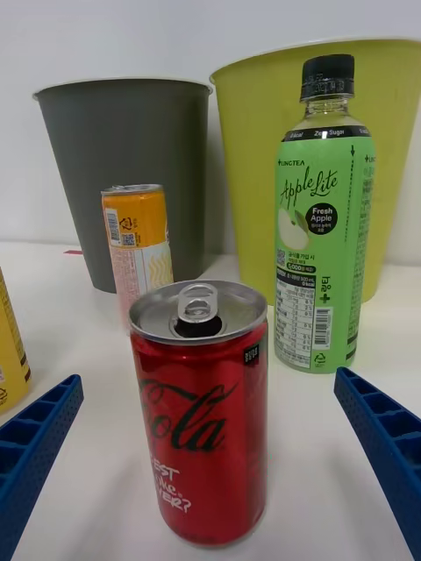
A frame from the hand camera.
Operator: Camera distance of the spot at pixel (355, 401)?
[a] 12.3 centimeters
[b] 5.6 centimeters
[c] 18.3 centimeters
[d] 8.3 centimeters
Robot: a
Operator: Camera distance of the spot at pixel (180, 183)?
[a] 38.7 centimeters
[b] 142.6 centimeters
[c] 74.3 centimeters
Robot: a
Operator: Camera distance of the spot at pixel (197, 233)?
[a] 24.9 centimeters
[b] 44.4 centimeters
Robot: b
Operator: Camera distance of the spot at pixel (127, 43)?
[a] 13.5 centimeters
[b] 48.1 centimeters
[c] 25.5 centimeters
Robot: b
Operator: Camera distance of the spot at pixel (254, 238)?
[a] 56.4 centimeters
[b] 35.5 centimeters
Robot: b
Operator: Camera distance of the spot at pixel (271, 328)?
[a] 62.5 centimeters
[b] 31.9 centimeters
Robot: b
